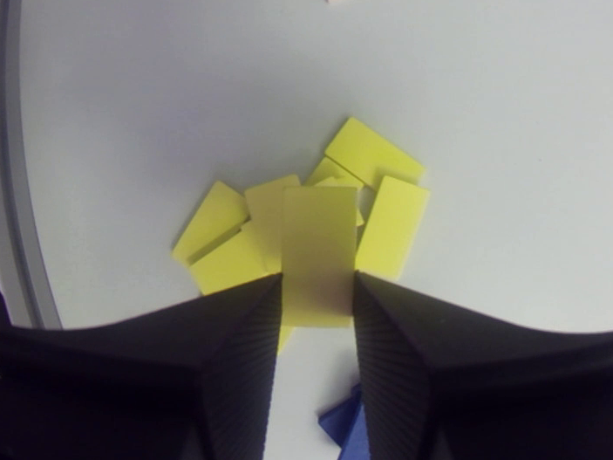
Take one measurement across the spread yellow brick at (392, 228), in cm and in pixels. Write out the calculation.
Real size ≈ 2.2 cm
Edges: (367, 220), (414, 236)
Apparent size = √((414 - 367)² + (236 - 220)²) = 50 px
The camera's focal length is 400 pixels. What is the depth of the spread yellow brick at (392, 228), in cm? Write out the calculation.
Distance = focal length · real size / apparent size = 400 · 2.2 / 50 = 17.6 cm
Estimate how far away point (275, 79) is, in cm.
18.8
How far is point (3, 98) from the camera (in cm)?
17.5
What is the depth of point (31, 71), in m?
0.196
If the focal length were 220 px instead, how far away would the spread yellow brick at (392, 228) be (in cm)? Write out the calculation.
Distance = focal length · real size / apparent size = 220 · 2.2 / 50 = 9.7 cm
